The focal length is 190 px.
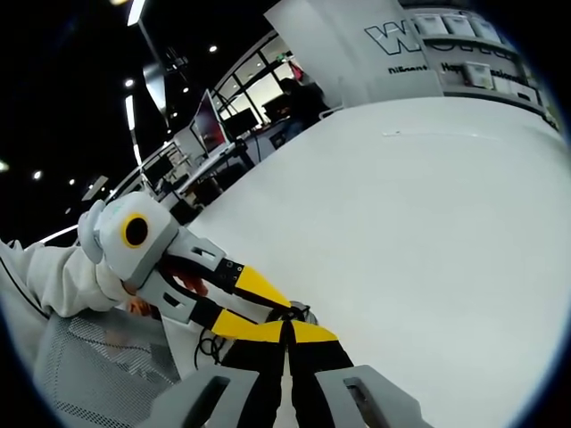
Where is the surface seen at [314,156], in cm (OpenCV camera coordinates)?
(6.7, -17.7, 44.7)

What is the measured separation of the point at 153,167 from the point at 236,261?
350.4cm

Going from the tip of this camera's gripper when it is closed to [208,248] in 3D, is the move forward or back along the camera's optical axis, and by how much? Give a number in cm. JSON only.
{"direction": "forward", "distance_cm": 3.4}

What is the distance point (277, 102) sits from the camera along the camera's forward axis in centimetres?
216.5

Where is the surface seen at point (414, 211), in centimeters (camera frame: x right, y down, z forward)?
(14.0, -1.7, 17.4)

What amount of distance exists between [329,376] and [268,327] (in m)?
0.048

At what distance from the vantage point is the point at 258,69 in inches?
100.19

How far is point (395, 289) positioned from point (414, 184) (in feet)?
0.504

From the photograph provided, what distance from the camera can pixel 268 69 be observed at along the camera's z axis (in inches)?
96.48

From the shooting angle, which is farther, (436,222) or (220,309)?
(436,222)

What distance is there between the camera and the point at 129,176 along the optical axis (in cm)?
333.7

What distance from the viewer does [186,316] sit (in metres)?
0.119

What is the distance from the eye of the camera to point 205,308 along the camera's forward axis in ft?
0.409

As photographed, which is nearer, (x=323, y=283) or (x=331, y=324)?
(x=331, y=324)

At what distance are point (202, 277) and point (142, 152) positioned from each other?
5159 mm

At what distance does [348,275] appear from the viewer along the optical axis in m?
0.162

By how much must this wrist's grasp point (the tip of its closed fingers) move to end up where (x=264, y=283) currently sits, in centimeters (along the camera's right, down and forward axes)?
(-2.2, -1.7, 1.9)

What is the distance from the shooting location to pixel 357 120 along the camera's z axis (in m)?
0.572

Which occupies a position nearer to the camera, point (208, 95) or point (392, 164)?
point (392, 164)

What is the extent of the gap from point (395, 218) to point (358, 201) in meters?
0.063

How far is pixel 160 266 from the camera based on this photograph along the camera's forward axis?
0.477 feet

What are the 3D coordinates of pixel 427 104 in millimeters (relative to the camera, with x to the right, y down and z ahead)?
(524, -459, 444)

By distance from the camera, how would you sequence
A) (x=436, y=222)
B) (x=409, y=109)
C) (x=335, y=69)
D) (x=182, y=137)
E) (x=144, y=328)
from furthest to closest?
(x=182, y=137), (x=335, y=69), (x=409, y=109), (x=144, y=328), (x=436, y=222)

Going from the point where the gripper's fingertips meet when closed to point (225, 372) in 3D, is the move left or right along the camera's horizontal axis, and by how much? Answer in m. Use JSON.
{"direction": "left", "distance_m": 0.026}

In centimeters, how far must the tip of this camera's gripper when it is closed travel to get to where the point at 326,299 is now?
4.2

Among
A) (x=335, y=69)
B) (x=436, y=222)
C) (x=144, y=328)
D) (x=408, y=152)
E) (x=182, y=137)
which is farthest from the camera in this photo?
(x=182, y=137)

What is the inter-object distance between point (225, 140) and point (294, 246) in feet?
1.727
